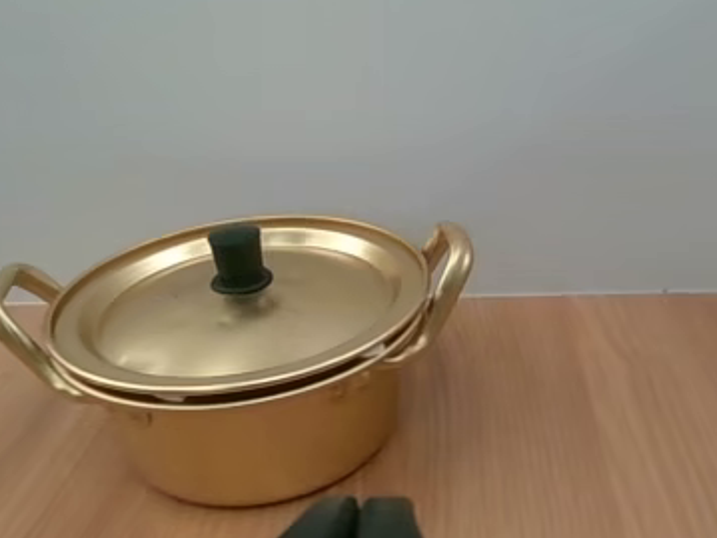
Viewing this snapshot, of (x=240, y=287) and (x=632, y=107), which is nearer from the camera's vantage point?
(x=240, y=287)

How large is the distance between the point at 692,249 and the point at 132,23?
0.35 m

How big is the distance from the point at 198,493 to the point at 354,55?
24.8cm

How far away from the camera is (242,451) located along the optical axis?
316 millimetres

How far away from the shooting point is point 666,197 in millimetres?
454

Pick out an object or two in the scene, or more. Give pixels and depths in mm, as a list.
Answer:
- gold pot (264, 457): 319 mm

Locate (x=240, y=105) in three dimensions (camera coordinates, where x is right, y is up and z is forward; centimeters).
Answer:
(-6.6, 9.3, 46.4)

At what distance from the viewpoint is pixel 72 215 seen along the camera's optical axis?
0.51 meters

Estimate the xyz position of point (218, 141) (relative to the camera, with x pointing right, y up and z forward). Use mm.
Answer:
(-80, 74, 475)

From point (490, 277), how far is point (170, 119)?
0.698ft

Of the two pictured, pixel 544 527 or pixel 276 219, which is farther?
pixel 276 219

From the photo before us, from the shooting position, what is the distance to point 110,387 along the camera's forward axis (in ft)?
1.01

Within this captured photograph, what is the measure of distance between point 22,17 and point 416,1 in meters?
0.21

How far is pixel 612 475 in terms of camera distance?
332 millimetres

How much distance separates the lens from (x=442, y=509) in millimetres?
324

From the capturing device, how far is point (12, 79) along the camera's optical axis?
473mm

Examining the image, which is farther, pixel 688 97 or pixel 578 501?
pixel 688 97

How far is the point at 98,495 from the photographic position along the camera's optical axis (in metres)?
0.36
